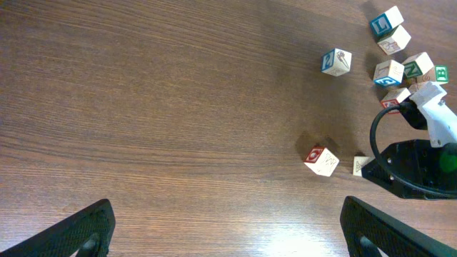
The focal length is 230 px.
<question>The cube at pixel (335, 67), left or right of the fingertips, and how much?
Options: right by 16 centimeters | left by 16 centimeters</question>
<answer>right by 16 centimeters</answer>
<question>Forward gap along the gripper's axis between gripper tips and the cube at pixel (335, 67)?
Options: 15 centimeters | 28 centimeters</question>
<answer>28 centimeters</answer>
